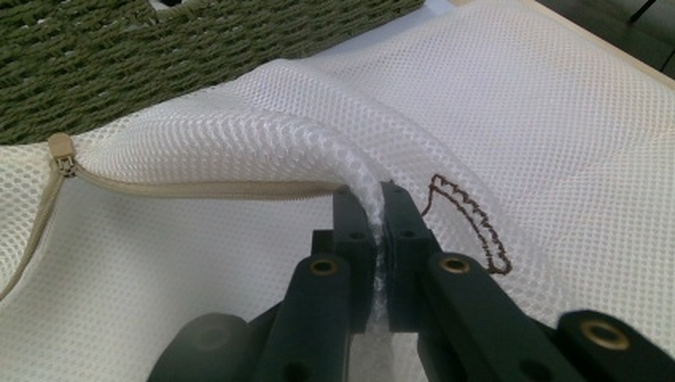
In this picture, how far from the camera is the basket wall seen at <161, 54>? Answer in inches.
Roughly 9.2 inches.
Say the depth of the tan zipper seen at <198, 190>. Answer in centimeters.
13.7 centimeters or so.
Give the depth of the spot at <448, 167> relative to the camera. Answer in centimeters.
Maybe 14.4 centimeters.
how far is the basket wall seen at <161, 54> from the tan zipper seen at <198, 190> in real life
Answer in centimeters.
Roughly 14.7 centimeters.
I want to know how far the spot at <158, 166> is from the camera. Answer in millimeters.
Maybe 131 millimeters.
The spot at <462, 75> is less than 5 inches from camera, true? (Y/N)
N
